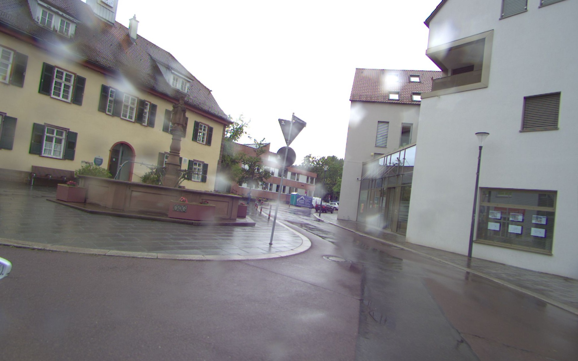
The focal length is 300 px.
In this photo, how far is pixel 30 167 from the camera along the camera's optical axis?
15.3 metres

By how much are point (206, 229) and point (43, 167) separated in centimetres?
1241

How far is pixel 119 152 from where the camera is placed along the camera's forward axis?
2066 centimetres

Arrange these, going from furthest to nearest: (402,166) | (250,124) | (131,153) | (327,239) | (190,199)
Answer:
(250,124)
(131,153)
(402,166)
(327,239)
(190,199)

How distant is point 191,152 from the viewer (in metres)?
23.8

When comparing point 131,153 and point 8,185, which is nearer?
point 8,185

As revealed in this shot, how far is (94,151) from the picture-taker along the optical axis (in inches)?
699

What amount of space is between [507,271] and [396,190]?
8239 millimetres

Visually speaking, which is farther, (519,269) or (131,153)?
(131,153)

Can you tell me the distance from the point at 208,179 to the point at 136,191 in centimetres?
1598

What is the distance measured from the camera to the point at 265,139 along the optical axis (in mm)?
44319

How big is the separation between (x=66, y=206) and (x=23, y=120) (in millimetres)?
9221

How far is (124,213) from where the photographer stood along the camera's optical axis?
9.42 meters

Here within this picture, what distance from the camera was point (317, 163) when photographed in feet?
259

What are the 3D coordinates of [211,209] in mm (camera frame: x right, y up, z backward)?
(-2702, -696, -10124)

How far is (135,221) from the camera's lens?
8.56 metres

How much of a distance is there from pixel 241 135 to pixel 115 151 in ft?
57.6

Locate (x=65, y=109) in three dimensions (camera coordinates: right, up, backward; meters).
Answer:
(-12.39, 4.22, -16.39)

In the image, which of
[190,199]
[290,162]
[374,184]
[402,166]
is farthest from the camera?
[374,184]

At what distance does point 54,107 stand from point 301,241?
15534 mm

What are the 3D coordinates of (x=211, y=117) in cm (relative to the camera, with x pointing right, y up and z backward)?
(-657, 572, -2490)

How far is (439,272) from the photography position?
1353cm

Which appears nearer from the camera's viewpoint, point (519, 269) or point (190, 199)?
point (190, 199)
